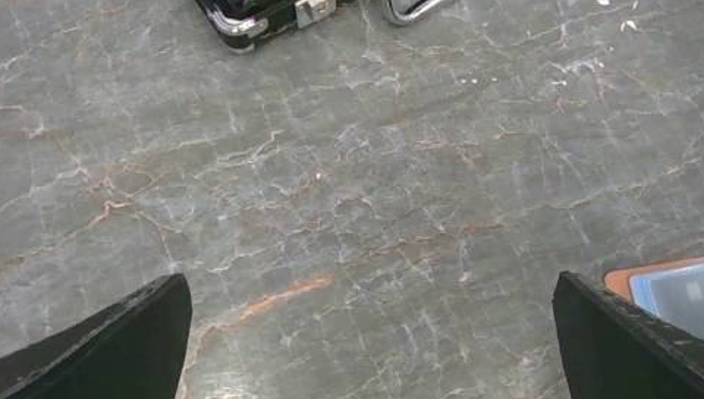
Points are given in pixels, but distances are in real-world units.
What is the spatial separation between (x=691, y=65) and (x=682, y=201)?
0.102 metres

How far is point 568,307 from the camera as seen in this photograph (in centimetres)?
13.9

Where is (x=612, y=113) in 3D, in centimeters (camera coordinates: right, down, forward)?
(17.2, -5.7, 41.2)

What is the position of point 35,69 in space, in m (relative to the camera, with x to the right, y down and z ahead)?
(-0.196, -0.081, 0.404)

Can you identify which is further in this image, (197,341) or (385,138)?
(385,138)

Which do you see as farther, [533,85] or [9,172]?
[533,85]

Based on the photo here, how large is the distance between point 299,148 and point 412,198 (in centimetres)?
7.6

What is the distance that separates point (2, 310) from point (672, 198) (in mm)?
404

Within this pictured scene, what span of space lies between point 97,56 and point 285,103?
0.123 metres

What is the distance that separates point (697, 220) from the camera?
1.281 feet

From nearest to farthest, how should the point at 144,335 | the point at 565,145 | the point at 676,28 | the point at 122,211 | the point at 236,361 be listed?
the point at 144,335 < the point at 236,361 < the point at 122,211 < the point at 565,145 < the point at 676,28

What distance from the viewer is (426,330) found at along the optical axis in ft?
1.187

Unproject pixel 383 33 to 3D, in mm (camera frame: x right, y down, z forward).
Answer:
(22, -111, 424)

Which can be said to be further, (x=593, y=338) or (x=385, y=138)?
(x=385, y=138)

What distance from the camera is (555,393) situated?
1.158ft

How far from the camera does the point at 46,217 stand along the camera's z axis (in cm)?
37.4

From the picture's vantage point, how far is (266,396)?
347 mm

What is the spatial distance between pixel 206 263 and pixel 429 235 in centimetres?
13.1

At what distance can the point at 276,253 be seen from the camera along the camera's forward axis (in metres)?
0.373

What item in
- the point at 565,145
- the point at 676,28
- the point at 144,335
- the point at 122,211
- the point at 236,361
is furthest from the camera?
the point at 676,28

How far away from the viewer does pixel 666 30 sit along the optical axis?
0.435 metres

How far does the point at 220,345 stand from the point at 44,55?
21.6 cm

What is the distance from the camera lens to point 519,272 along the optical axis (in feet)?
1.230
